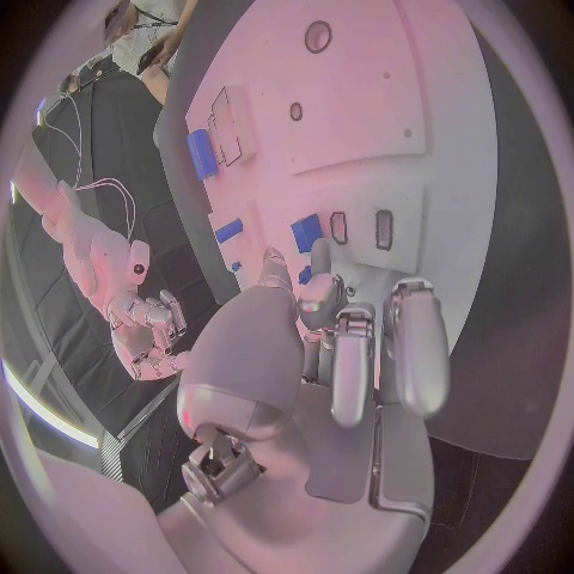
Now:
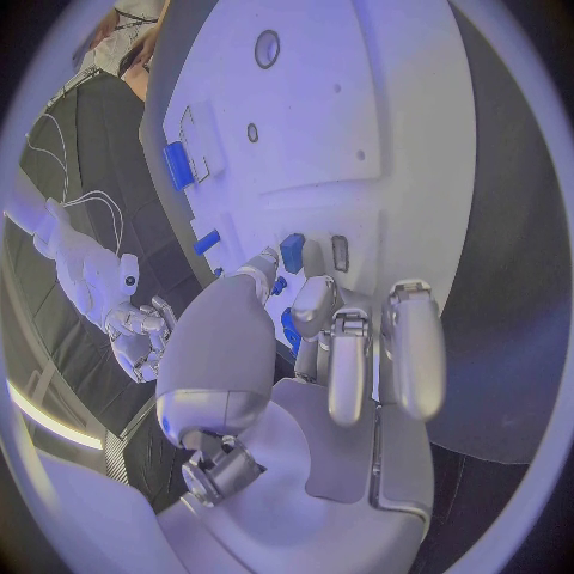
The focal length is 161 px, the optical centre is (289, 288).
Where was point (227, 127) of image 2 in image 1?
[265, 109]
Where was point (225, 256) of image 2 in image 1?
[246, 249]
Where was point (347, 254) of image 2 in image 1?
[391, 230]
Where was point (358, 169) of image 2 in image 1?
[404, 145]
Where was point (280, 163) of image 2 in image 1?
[324, 140]
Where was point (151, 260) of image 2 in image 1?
[159, 261]
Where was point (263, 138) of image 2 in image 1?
[308, 116]
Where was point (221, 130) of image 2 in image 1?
[257, 113]
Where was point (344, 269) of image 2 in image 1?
[387, 247]
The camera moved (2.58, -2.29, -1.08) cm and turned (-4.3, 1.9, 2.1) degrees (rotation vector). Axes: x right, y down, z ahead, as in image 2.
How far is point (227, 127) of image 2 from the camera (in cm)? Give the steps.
Same point in image 1: (265, 109)
Lens distortion: too large to triangulate
Depth by eye ≈ 11.6 cm
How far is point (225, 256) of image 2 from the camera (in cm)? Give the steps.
Same point in image 1: (246, 249)
Lens distortion: too large to triangulate
Depth by eye ≈ 24.3 cm
